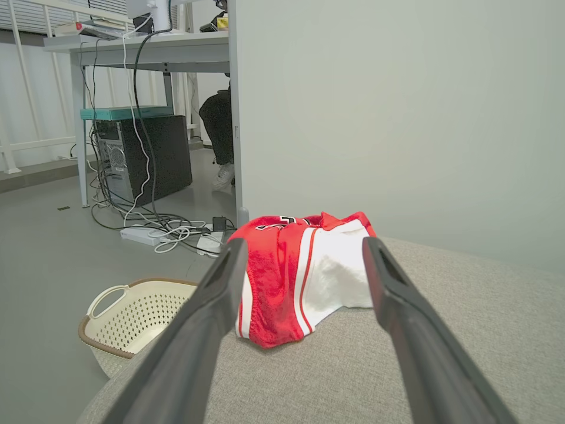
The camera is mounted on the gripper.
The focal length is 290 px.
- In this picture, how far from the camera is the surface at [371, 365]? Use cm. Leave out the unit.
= 25.1
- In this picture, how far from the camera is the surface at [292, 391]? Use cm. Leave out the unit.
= 23.6
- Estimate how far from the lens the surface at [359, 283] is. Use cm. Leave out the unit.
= 30.5
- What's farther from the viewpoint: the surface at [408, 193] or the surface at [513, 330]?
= surface at [408, 193]
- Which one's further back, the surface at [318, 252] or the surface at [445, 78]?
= surface at [445, 78]
